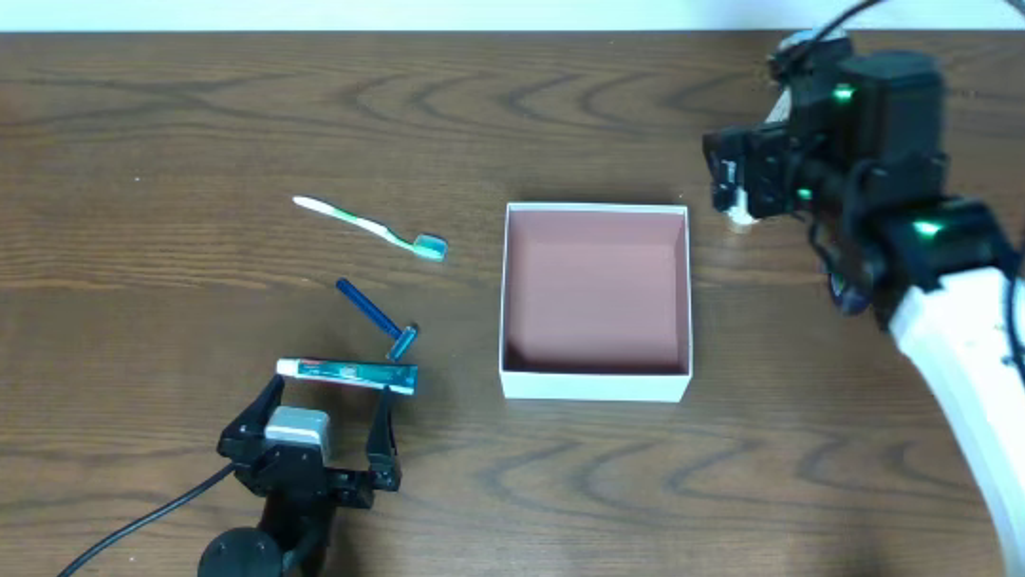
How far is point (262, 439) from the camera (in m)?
0.752
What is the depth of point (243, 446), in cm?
69.9
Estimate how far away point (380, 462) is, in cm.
70.5
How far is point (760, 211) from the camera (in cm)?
68.1
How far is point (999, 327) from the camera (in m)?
0.480
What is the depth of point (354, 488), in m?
0.687
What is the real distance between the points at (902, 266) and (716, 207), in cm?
21.9
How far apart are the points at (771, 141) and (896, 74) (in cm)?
12.8
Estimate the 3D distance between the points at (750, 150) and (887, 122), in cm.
14.0
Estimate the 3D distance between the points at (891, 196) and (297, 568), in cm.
48.5
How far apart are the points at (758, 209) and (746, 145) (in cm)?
5.2
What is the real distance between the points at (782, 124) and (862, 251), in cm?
18.1
